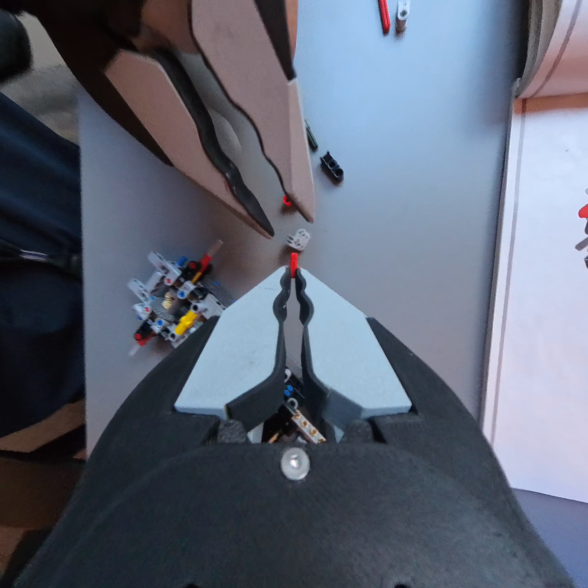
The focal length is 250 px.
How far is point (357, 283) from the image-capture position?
7.56 inches

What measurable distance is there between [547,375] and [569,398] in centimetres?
1.9

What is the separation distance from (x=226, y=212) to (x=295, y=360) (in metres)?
0.140

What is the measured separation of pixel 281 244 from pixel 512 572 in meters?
0.191

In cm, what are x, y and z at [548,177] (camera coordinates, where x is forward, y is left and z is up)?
(15.7, -16.2, 7.4)

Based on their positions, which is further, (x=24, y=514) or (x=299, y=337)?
(x=24, y=514)

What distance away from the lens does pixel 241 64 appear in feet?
0.316

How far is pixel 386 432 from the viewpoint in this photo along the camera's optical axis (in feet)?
0.194

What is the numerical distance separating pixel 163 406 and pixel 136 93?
130 mm

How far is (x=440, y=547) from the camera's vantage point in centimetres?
4.0

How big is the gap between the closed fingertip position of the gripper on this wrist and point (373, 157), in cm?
11.1

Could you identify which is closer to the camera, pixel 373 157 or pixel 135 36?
pixel 135 36

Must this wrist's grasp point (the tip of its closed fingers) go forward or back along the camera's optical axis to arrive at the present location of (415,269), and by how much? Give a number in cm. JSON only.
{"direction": "forward", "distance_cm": 2.9}

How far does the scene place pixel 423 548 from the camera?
40 millimetres

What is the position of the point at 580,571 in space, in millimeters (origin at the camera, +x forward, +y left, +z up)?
(166, -193, -187)

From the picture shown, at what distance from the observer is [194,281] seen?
20.8 cm

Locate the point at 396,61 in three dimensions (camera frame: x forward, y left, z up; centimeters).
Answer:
(17.7, -7.4, 16.7)

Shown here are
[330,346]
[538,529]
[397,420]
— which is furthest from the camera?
[538,529]

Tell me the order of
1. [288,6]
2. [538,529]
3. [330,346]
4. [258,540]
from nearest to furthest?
[258,540], [330,346], [288,6], [538,529]

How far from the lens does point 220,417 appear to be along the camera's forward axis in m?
0.063

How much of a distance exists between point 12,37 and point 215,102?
0.970 ft

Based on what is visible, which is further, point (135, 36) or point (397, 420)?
point (135, 36)

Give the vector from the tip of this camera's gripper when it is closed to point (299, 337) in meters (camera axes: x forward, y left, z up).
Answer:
(0.052, -0.005, -0.050)

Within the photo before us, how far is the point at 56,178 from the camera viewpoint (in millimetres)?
235

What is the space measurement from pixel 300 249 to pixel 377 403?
0.483 feet

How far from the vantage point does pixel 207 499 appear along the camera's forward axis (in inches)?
1.76

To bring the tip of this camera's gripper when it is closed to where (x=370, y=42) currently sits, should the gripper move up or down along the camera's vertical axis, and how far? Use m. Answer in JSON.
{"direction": "up", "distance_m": 0.170}
